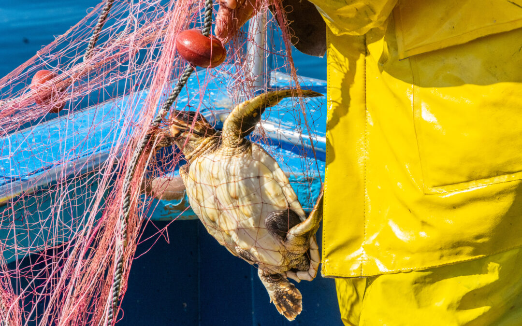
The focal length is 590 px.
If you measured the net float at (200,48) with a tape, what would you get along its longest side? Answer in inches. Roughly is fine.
Tip to tip, the net float at (200,48) measures about 3 inches.
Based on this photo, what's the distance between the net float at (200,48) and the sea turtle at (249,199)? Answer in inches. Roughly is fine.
Between the net float at (200,48) and the sea turtle at (249,199), the distance is 14 inches.
